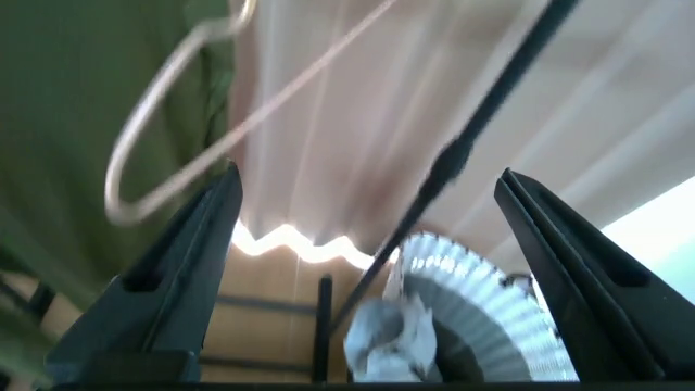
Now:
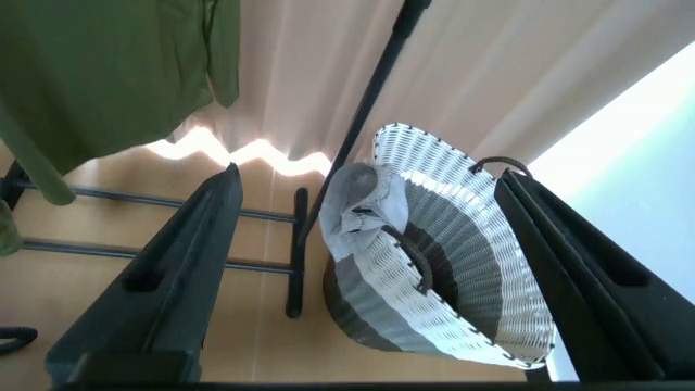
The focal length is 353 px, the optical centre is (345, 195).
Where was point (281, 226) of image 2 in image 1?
[305, 321]
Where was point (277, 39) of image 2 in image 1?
[307, 145]
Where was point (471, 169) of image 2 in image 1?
[502, 283]
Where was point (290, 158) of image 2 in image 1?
[315, 244]
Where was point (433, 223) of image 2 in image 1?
[463, 325]
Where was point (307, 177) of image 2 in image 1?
[332, 264]
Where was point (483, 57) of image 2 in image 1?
[512, 163]
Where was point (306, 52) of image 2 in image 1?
[335, 155]
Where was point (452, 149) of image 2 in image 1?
[480, 260]
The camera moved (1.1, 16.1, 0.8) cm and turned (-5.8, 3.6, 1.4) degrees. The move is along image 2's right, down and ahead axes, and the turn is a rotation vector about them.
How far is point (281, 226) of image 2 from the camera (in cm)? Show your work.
Same point in image 1: (305, 321)
Lens distortion: small
With the camera's turn undone = (305, 321) rotated by (5.8, -3.6, -1.4) degrees = (287, 284)
Parallax in y = 284 - 226 = 58 px
Pixels from centre = 284 - 195 = 89 px
Depth = (focal length * move down - pixels from centre * move ahead) / parallax = (353 * 16.1 - 89 * 0.8) / 58 = (5683.3 - 71.2) / 58 = 5612.1 / 58 = 96.8 cm
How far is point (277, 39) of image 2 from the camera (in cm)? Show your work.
Same point in image 1: (307, 145)
Lens distortion: small
With the camera's turn undone = (307, 145) rotated by (5.8, -3.6, -1.4) degrees = (282, 109)
Parallax in y = 109 - 39 = 70 px
Pixels from centre = 109 - 195 = -86 px
Depth = (focal length * move down - pixels from centre * move ahead) / parallax = (353 * 16.1 - (-86) * 0.8) / 70 = (5683.3 - (-68.8)) / 70 = 5752.1 / 70 = 82.2 cm
